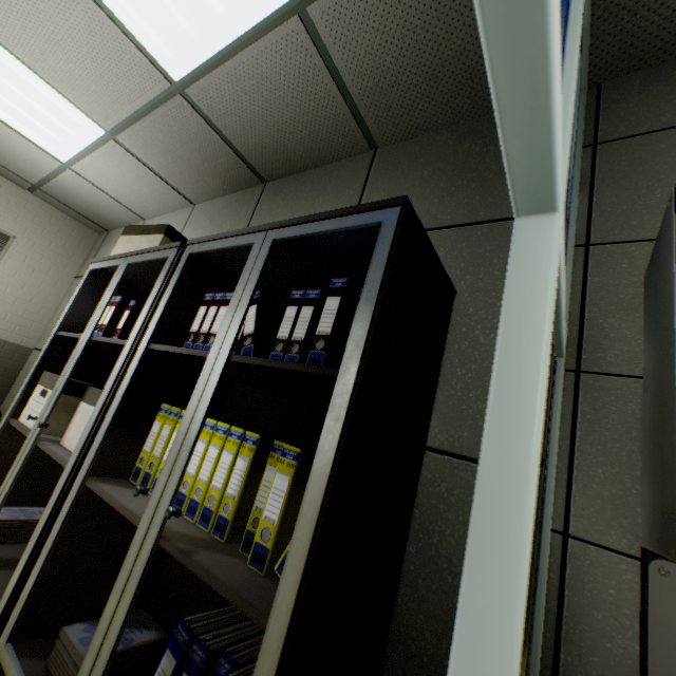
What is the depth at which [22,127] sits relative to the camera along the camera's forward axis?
2.89 metres

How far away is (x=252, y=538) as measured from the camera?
3.26ft

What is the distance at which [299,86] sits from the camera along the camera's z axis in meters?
1.87

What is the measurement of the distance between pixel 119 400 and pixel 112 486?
313mm

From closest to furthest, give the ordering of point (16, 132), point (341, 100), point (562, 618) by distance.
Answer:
point (562, 618)
point (341, 100)
point (16, 132)

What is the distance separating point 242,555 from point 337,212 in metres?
1.06

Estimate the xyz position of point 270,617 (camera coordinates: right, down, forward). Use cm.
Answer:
(-13, 56, 68)

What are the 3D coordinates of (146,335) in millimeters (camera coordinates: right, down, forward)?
(-812, -11, 1432)

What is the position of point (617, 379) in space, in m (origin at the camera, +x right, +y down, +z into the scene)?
(0.85, 0.13, 1.03)

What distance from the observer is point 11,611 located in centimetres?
119

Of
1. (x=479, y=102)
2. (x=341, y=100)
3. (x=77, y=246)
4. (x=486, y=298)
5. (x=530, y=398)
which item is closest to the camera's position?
(x=530, y=398)

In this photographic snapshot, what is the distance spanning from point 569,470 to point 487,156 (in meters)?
1.42

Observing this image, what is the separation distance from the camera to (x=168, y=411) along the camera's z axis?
1450 millimetres

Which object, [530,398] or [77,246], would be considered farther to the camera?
[77,246]

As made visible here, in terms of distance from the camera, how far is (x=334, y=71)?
1753 mm

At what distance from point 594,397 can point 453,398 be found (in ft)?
1.39

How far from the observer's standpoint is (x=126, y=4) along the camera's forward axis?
1.72m

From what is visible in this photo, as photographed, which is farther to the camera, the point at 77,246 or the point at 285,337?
the point at 77,246

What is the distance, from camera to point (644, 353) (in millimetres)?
995

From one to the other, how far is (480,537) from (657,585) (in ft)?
2.56

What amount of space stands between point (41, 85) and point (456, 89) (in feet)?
9.25

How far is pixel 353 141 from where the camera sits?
2102 mm

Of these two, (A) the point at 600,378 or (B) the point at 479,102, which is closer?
(A) the point at 600,378
